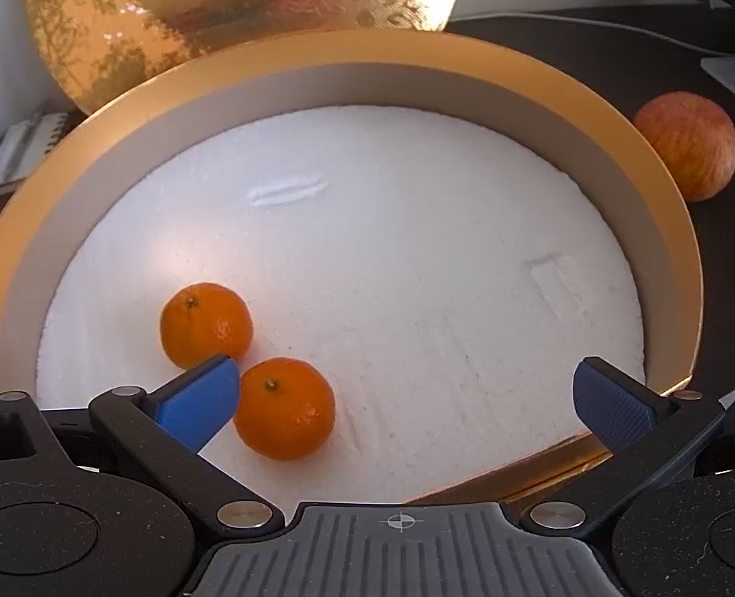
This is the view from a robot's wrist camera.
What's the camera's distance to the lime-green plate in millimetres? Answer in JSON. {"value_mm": null}
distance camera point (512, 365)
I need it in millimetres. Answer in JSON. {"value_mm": 250}
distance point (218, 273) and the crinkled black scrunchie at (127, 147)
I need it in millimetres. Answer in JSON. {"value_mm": null}
